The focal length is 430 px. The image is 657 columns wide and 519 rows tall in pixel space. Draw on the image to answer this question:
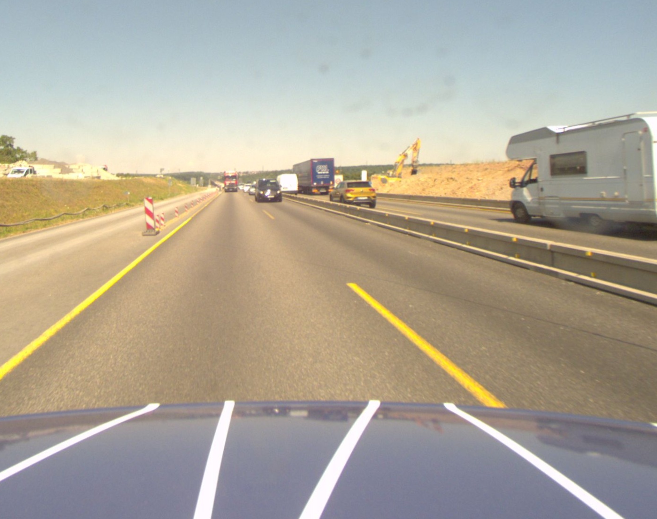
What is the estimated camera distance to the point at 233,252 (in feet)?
33.1

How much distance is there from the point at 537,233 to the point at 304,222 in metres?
7.75

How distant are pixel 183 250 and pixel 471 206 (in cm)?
1675

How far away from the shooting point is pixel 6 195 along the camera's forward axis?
20.7 meters

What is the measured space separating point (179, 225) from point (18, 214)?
10635mm

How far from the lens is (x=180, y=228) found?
50.3ft

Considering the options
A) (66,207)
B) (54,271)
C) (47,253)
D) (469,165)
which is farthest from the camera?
(469,165)

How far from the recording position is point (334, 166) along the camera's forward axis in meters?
45.7

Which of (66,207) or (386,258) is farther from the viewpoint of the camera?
(66,207)

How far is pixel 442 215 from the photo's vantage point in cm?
1977

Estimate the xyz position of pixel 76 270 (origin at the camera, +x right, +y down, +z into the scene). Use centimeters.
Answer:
(-510, 30, 792)

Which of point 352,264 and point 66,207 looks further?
point 66,207

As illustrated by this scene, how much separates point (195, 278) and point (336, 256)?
3382 millimetres

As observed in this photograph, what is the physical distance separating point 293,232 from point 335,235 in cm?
141

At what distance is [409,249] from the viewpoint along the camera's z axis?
1072 cm

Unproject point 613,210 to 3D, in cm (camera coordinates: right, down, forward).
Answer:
(649, -130, 1195)

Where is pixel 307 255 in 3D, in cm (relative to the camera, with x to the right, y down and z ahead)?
(-56, -9, 970)

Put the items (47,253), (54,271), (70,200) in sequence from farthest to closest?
1. (70,200)
2. (47,253)
3. (54,271)

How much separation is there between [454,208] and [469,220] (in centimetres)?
618

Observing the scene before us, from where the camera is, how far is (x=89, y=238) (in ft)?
42.4

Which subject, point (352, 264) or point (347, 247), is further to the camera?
point (347, 247)

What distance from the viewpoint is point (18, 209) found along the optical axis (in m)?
20.0

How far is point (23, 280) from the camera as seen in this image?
7.04 meters
